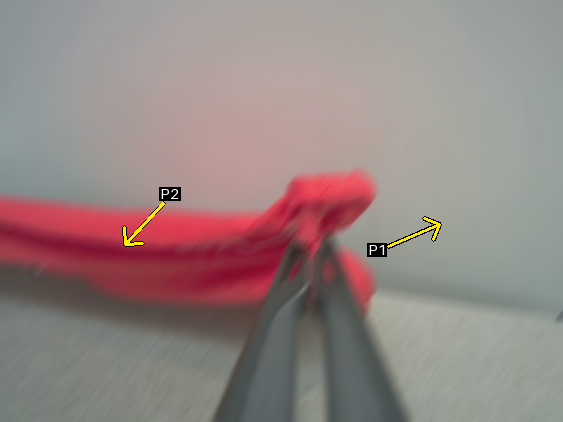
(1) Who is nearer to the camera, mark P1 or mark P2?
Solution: The closer one is mark P2.
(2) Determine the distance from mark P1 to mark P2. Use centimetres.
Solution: The distance is about 32.2 cm.
